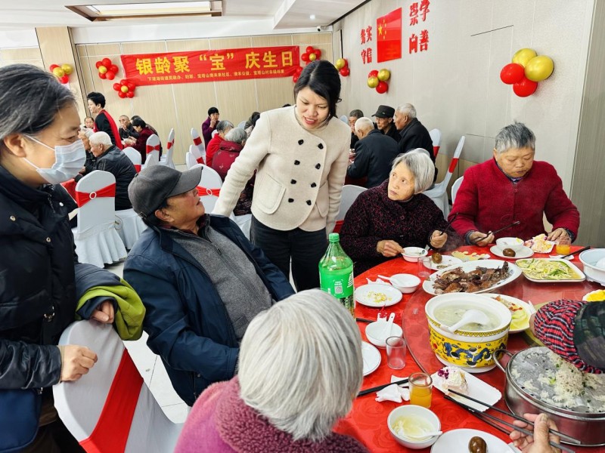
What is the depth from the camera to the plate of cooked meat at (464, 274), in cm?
148.4
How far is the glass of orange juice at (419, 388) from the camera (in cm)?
94.3
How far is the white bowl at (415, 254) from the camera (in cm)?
176.5
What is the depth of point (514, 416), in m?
0.840
